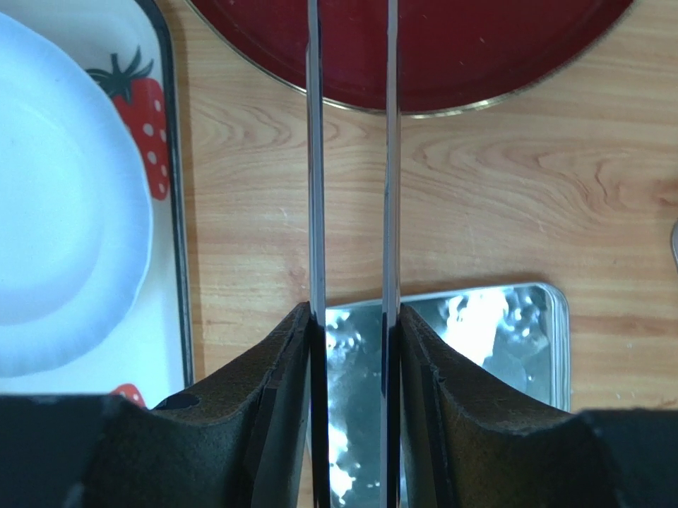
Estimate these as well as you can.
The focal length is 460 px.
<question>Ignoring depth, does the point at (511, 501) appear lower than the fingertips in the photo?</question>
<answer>yes</answer>
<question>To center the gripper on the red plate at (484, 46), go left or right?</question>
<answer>right</answer>
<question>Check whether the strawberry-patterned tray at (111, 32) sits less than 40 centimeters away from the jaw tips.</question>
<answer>yes</answer>
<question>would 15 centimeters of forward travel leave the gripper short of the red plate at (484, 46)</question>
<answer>yes</answer>
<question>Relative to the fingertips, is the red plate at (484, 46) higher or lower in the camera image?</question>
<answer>higher</answer>
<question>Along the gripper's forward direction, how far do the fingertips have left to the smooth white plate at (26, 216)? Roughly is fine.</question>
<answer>approximately 12 centimeters</answer>
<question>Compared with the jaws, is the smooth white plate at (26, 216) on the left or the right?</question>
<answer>left</answer>
